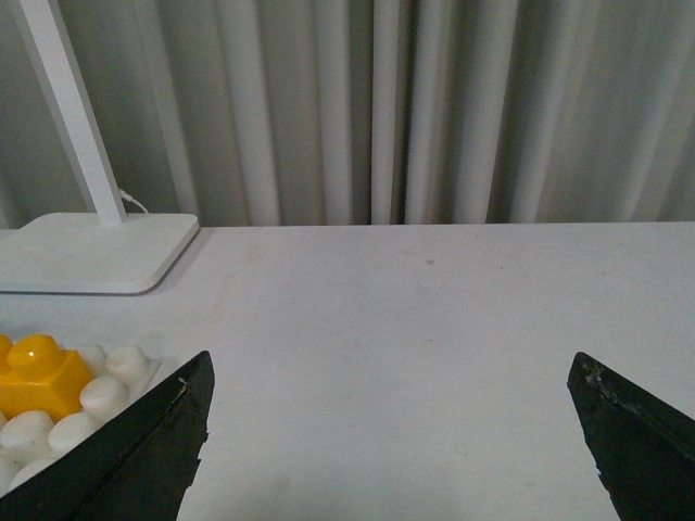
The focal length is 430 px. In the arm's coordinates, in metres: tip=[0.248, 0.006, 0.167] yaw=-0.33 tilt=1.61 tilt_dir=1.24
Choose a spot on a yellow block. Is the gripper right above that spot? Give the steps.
Yellow block: pixel (38, 370)
Going straight down, the gripper lands: below the image
Gap right in the image ~ -0.194 m
Gap up in the image ~ 0.116 m
Image right, in the arm's axes = (cos(yaw), sin(yaw)) = (cos(-0.33), sin(-0.33)) = (0.946, -0.324)
Image up, in the arm's axes = (-sin(yaw), cos(yaw)) = (0.324, 0.946)
Move = gap right * image right + gap up * image up = -0.194 * (0.946, -0.324) + 0.116 * (0.324, 0.946) = (-0.146, 0.173) m
Target = tip + move = (0.248, 0.006) + (-0.146, 0.173) = (0.102, 0.179) m
Distance to move = sqrt((-0.146)**2 + 0.173**2) = 0.226 m
Lined up (within 0.02 m)? 0.226 >= 0.02, so no
